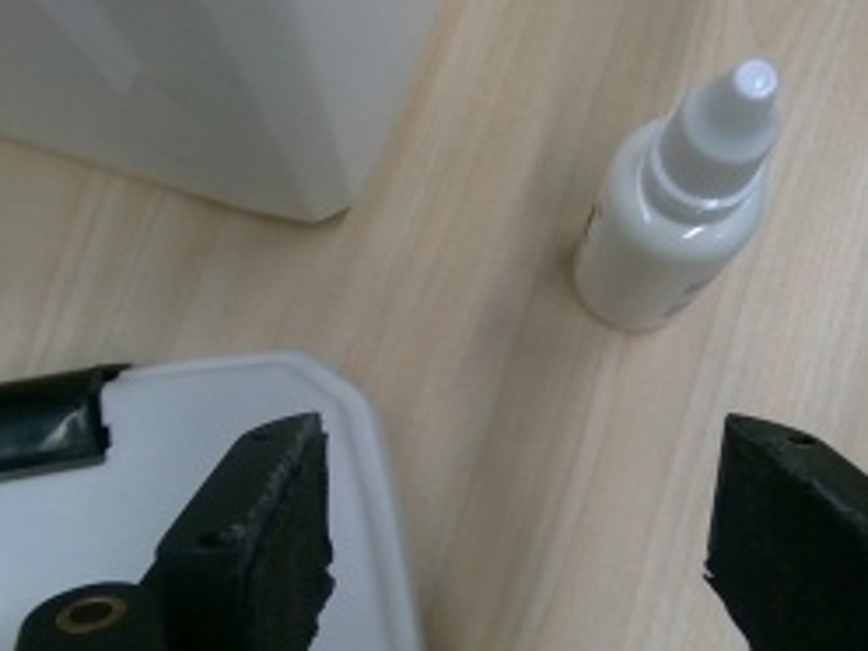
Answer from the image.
**What width must the gripper clear to close on the white lid @ 719,131? Give it in centimeters.**
1.6 cm

**How far does the small white bottle @ 680,208 lie from the point of view of this shot? Give it in centimeters.**
13.2 cm

**The white lid @ 719,131 length? Give it in centimeters.**
2.6 cm

**Estimate how far the white lid @ 719,131 lies from the small white bottle @ 680,208 in the physical scene. Give it in centimeters.**
1.8 cm

